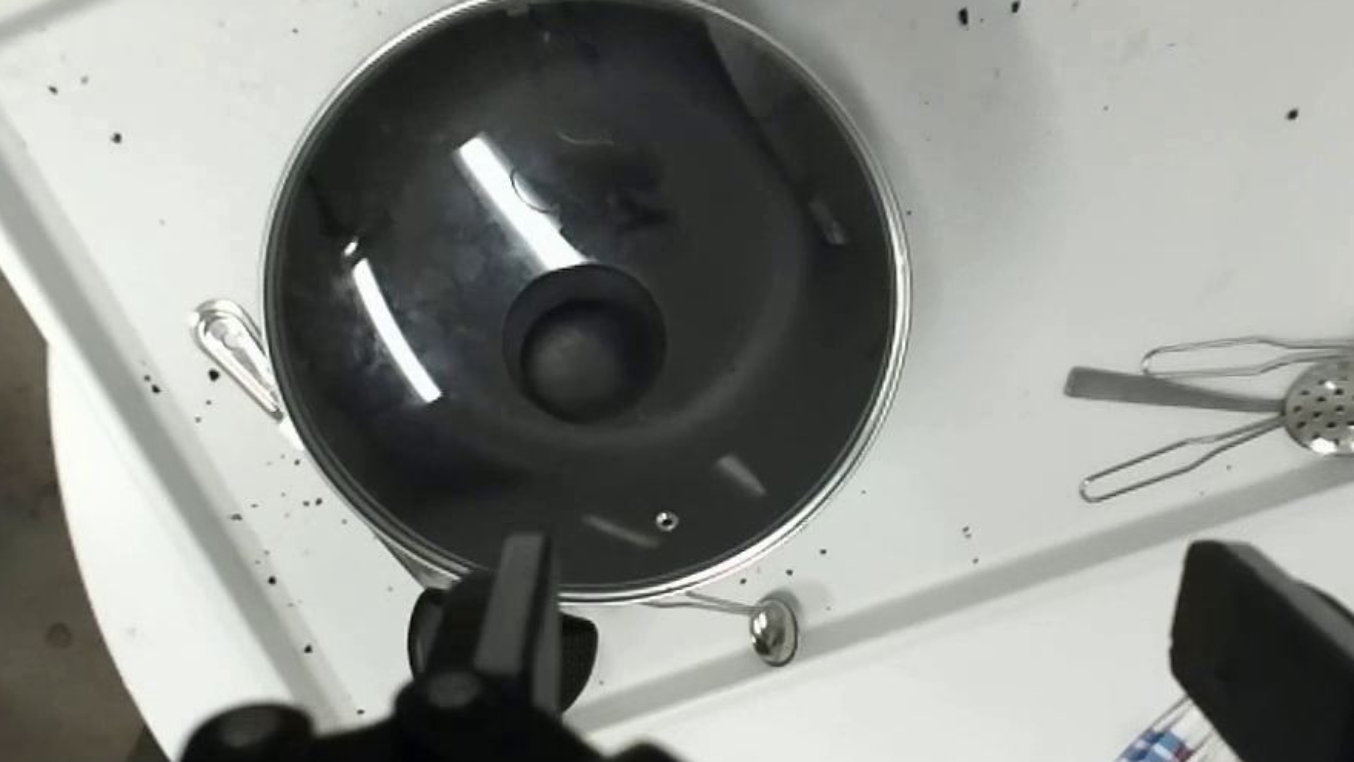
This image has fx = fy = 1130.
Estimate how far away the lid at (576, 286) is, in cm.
46.8
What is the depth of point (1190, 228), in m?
0.54
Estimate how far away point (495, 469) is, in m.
0.54
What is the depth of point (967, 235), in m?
0.54
